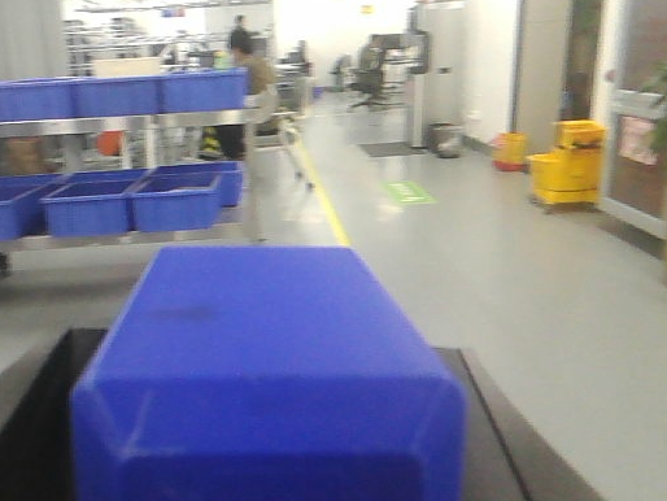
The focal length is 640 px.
Tip to tip, the blue bin at (100, 96) measures about 1.0 ft.
In terms of distance to the camera, between the smooth blue plastic block at (261, 399) and the blue bin at (100, 96) the larger belongs to the blue bin.
Edge to edge, the blue bin at (100, 96) spans 0.5 ft.
